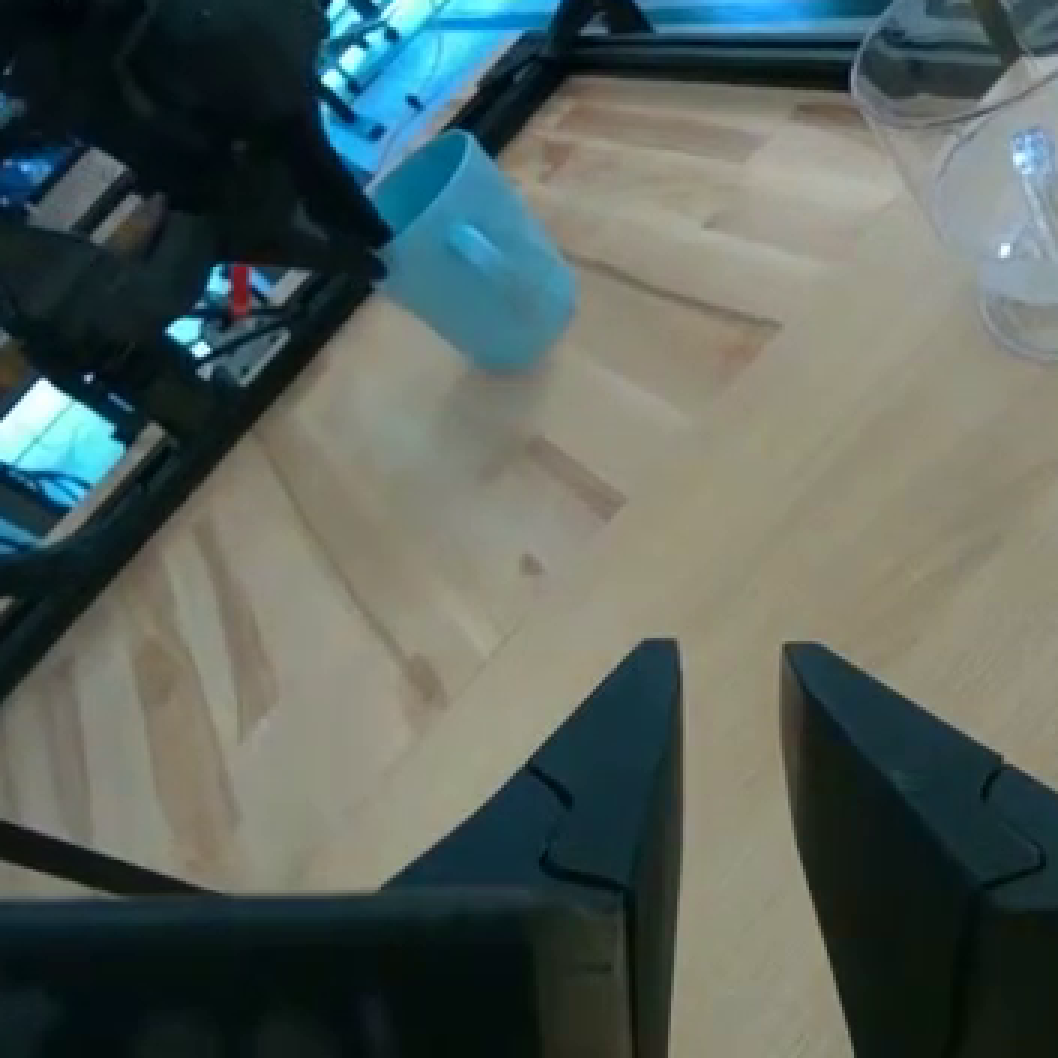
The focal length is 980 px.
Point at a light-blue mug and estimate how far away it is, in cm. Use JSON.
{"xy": [481, 280], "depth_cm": 47.2}
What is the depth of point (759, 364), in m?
0.336
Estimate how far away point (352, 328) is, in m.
0.688
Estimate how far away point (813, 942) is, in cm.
21.4
